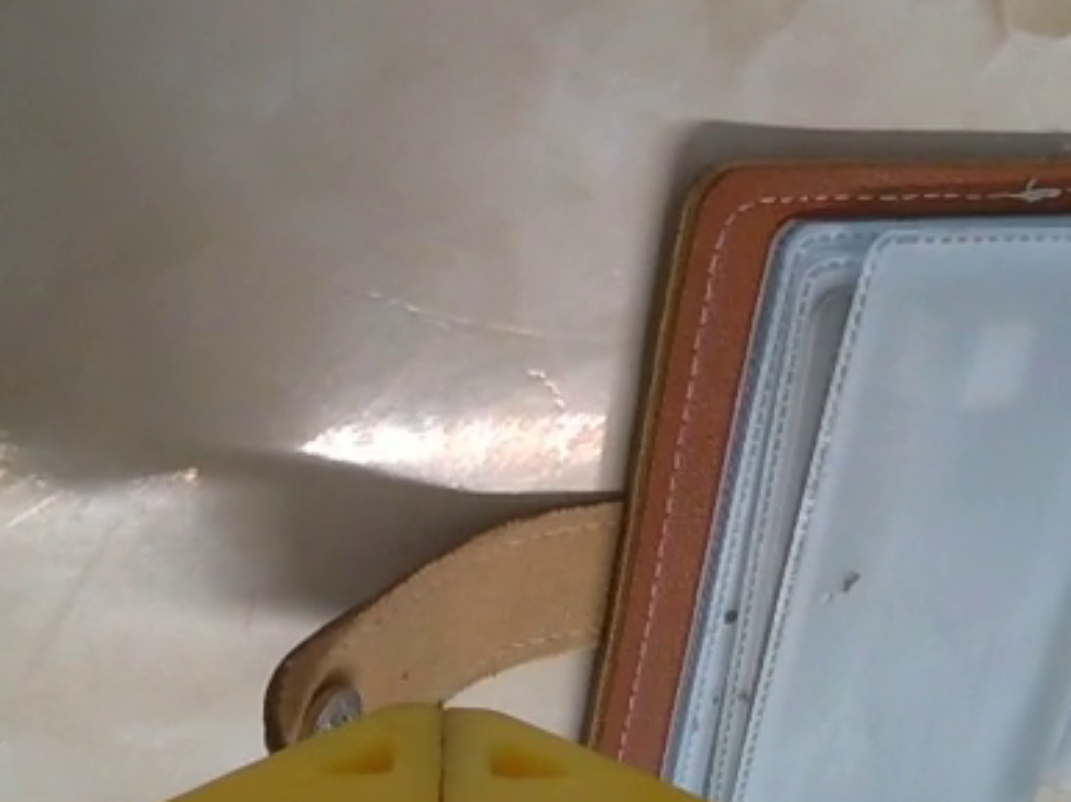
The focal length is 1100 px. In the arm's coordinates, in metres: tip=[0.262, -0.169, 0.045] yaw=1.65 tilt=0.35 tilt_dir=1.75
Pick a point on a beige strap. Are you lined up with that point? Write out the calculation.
Beige strap: at (517, 598)
Spot straight below the gripper: (340, 552)
Offset right in the image ≈ 0.021 m
Offset up in the image ≈ -0.011 m
Image right, in the arm's axes = (cos(yaw), sin(yaw)) = (cos(1.65), sin(1.65)) = (-0.079, 0.997)
Image up, in the arm's axes = (-sin(yaw), cos(yaw)) = (-0.997, -0.079)
Move = offset right × image right + offset up × image up = 0.021 × (-0.079, 0.997) + (-0.011) × (-0.997, -0.079) = (0.009, 0.022) m
Goal = tip + move = (0.262, -0.169) + (0.009, 0.022) = (0.271, -0.147) m
Distance to move = √(0.009² + 0.022²) = 0.024 m
Lined up (within 0.02 m)? 0.024 ≥ 0.02, so no
